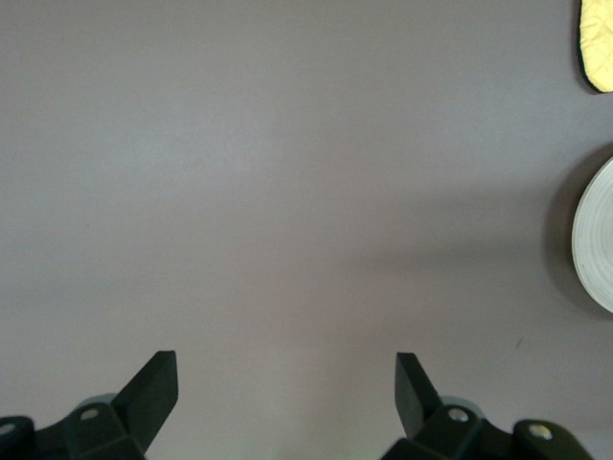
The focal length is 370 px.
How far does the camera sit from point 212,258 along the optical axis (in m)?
0.62

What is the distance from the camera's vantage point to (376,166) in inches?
23.08

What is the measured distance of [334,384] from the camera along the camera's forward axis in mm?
653

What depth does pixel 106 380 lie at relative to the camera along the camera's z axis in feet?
2.17

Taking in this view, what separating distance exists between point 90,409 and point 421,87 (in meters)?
0.58

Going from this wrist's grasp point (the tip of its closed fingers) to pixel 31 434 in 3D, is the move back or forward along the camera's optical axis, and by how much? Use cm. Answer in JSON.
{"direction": "back", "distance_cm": 6.4}

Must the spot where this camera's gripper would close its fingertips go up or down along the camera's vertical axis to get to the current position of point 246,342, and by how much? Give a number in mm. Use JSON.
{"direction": "down", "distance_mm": 126}

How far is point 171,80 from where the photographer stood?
573 millimetres

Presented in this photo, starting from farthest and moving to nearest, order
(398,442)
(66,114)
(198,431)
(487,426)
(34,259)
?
(198,431) → (34,259) → (66,114) → (487,426) → (398,442)

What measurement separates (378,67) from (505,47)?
0.19m

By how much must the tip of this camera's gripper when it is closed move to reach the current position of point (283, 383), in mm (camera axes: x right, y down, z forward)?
(-37, 202, 490)

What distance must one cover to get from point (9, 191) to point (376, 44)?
0.64 m

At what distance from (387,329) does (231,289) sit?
0.898 ft

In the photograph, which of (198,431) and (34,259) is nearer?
(34,259)

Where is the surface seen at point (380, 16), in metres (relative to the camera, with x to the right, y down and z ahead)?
(0.106, -0.324, 0.550)

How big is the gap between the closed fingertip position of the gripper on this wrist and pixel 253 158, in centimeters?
46.9

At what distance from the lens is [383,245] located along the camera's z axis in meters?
0.61

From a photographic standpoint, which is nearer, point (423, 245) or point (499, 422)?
point (423, 245)

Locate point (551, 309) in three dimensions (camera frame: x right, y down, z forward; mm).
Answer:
(407, 126, 621)

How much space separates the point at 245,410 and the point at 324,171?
1.466 feet

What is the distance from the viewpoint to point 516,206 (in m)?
0.59

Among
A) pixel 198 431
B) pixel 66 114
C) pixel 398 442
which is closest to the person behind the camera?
pixel 398 442

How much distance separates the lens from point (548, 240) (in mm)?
601

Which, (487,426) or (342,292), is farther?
(342,292)

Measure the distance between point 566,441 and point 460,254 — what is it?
0.55m

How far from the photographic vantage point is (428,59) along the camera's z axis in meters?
0.56

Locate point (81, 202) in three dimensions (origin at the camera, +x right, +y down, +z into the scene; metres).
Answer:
(-0.376, -0.052, 0.609)
